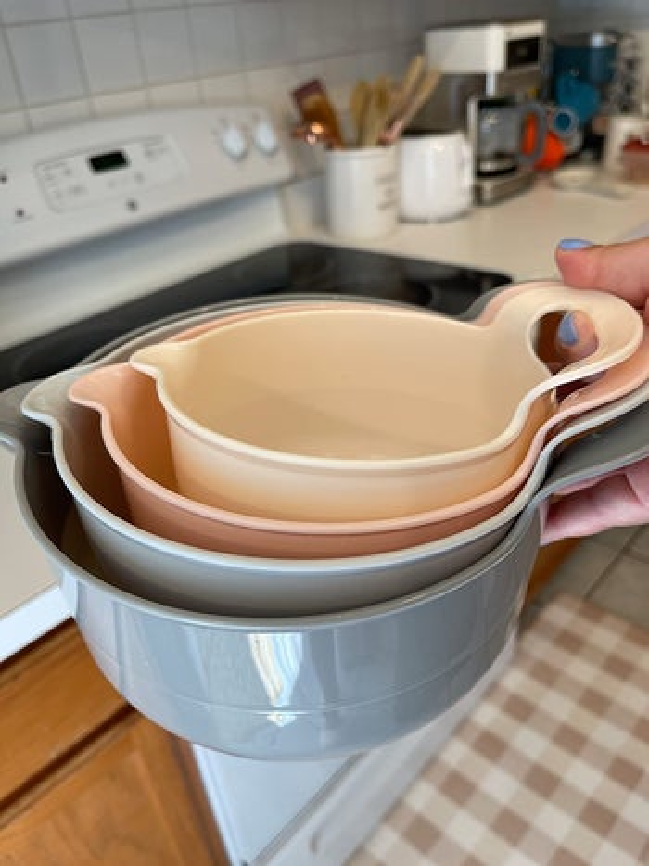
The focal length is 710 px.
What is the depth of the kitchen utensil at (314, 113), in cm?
110.3
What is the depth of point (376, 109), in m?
1.087
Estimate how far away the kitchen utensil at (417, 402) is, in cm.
43.4
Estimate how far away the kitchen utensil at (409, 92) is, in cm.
110.5
